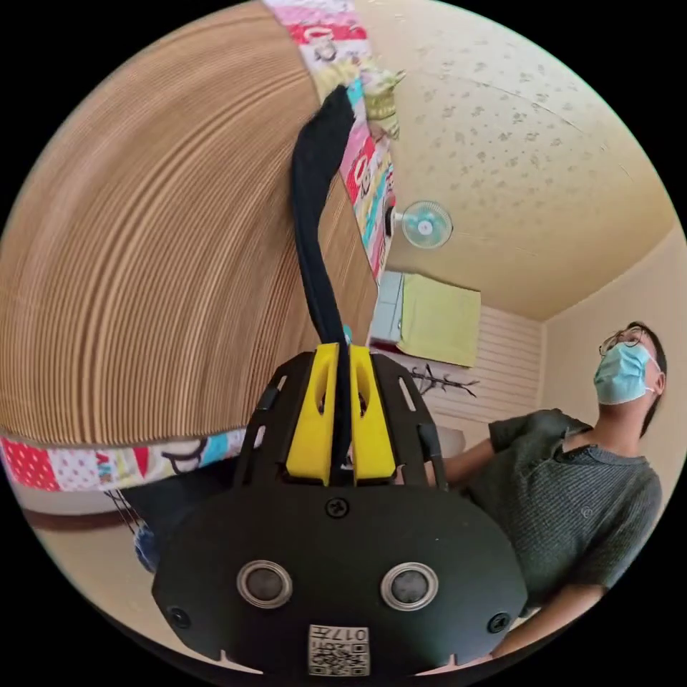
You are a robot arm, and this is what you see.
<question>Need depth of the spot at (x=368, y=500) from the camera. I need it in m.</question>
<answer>0.05 m.</answer>
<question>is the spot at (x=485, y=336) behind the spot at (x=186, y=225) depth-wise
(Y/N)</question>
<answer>Y.</answer>
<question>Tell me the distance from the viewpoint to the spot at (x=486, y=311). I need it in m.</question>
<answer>2.10 m.</answer>
